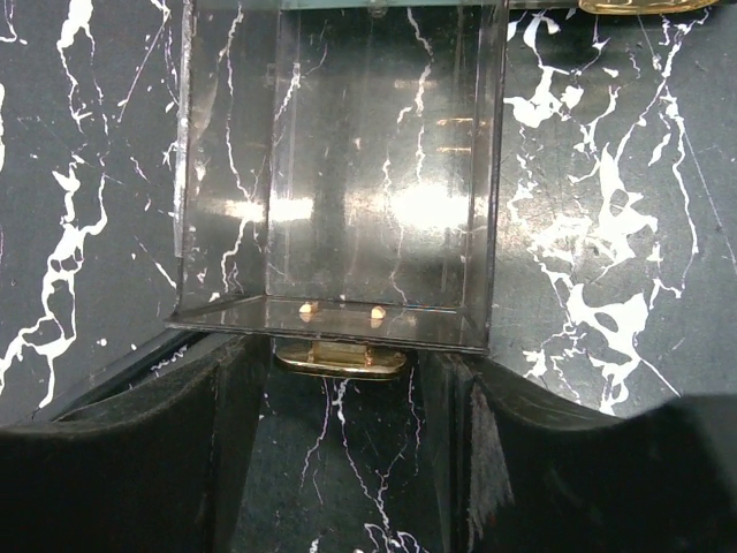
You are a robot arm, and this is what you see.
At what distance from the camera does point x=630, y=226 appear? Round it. around 16 centimetres
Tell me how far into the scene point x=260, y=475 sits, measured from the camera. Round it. around 18 centimetres
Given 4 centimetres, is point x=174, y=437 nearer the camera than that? no
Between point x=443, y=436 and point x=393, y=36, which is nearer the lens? point x=443, y=436
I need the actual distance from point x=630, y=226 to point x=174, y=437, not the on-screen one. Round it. around 16 centimetres
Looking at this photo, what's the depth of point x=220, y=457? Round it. around 9 centimetres
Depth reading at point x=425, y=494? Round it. around 17 centimetres
